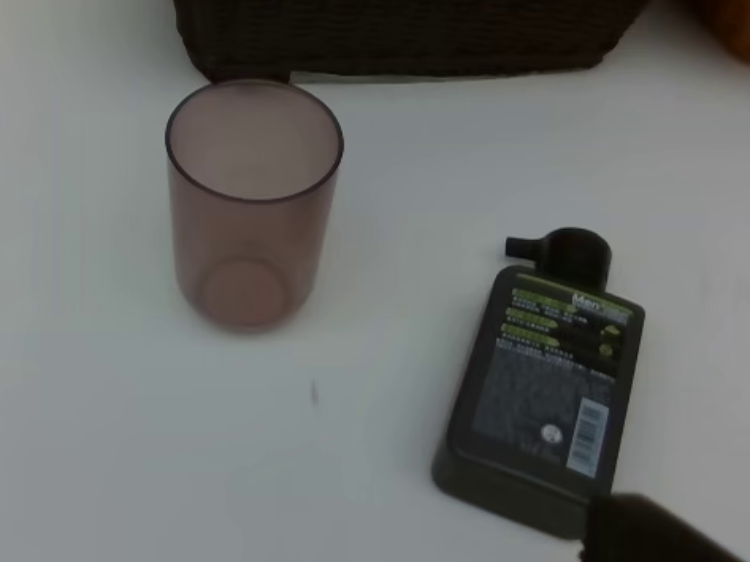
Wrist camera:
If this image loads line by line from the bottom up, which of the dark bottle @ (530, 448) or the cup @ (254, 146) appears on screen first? the dark bottle
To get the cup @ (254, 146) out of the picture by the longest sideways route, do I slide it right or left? right
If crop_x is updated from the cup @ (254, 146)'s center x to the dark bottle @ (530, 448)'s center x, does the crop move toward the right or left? right
